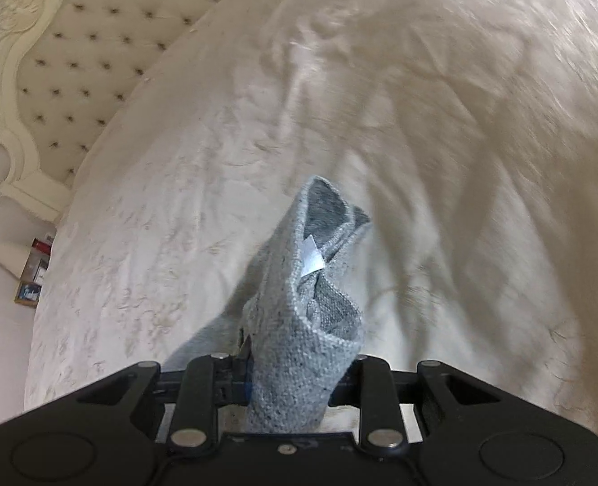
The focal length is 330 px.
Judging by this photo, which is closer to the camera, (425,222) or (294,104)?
(425,222)

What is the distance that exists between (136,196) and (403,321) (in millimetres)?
676

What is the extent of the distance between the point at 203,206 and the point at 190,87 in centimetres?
51.3

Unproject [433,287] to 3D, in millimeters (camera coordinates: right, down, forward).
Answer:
(83, 27, 192)

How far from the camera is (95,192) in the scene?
103.5cm

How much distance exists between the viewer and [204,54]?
84.9cm

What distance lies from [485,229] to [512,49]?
0.662ft

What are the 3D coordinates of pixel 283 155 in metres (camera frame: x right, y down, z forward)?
(-0.018, -0.102, 0.375)

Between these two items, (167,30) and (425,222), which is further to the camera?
(167,30)

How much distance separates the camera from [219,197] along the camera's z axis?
1.428ft

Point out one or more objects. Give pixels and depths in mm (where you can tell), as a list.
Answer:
- cream tufted headboard [69, 78]: 1106 mm
- bedspread [460, 145]: 220 mm
- small white tag [312, 256]
- pants [307, 289]

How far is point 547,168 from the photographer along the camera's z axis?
17.3 cm

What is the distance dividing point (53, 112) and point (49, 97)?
3.24 inches

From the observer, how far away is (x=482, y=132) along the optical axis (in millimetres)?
214

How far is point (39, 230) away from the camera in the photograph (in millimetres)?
1600

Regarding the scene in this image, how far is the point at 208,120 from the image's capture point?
59.8 centimetres

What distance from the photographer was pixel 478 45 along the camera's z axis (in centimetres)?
25.5

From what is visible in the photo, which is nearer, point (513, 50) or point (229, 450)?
point (229, 450)
